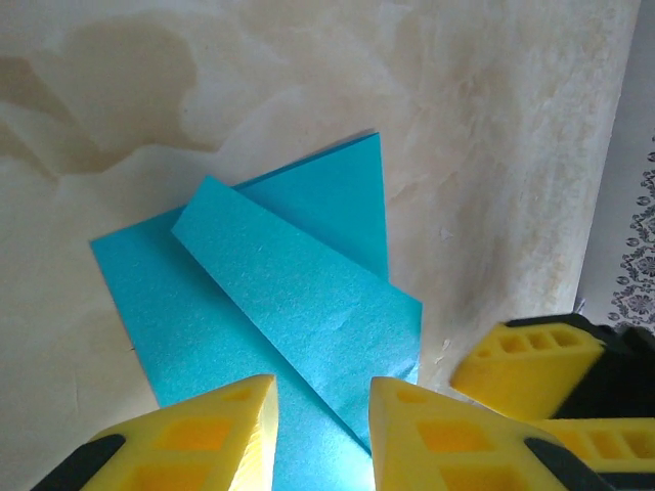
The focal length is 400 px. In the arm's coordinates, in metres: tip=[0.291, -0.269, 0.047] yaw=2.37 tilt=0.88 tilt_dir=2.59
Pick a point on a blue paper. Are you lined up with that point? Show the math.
Blue paper: at (344, 327)
Spot straight below the gripper: (236, 348)
Gap right in the image ≈ 0.035 m
Gap up in the image ≈ -0.003 m
Image right, in the arm's axes = (cos(yaw), sin(yaw)) = (cos(2.37), sin(2.37)) = (-0.717, 0.697)
Image up, in the arm's axes = (-sin(yaw), cos(yaw)) = (-0.697, -0.717)
Move = gap right · image right + gap up · image up = 0.035 · (-0.717, 0.697) + (-0.003) · (-0.697, -0.717) = (-0.023, 0.027) m
Target = tip + move = (0.291, -0.269) + (-0.023, 0.027) = (0.268, -0.242) m
Distance to move = √((-0.023)² + 0.027²) = 0.035 m
Lined up (within 0.02 m)? 0.035 ≥ 0.02, so no
